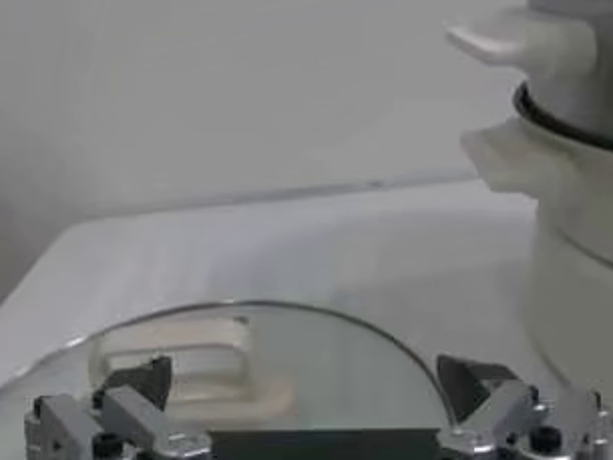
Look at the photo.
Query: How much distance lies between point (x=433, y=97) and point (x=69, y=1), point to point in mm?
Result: 364 millimetres
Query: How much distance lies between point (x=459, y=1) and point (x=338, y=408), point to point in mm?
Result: 423 millimetres
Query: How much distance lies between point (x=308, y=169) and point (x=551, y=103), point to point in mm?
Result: 380 millimetres
